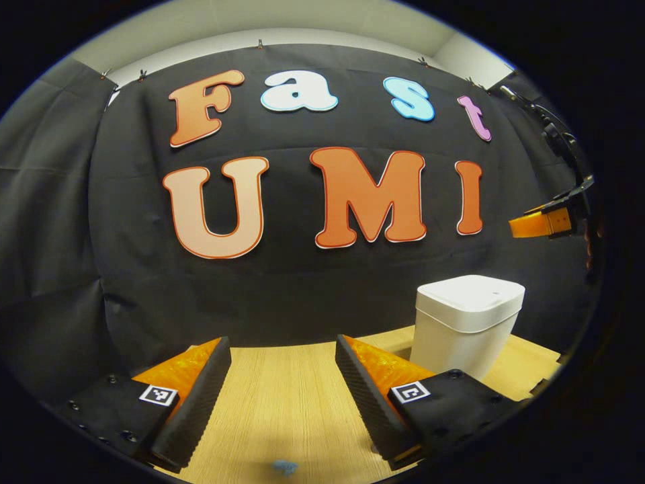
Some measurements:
1. Camera distance of point (366, 290)?
65.2 cm
2. Does point (297, 169) fall at a range of less than 100 cm from the camera? True or false?
true
3. the depth at point (203, 285)?
56.8 cm
4. Work out how far point (267, 265) is from the camera's viewpoint.
59.5 cm
5. Tell me how far into the scene point (324, 282) sits, measured from the camera.
63.4 cm
6. Please report the distance between the lens and point (443, 210).
59.0 cm
7. Estimate how far from the lens point (306, 331) is.
65.2 cm
8. Point (443, 210) is how far from point (203, 285)?
78.6 cm
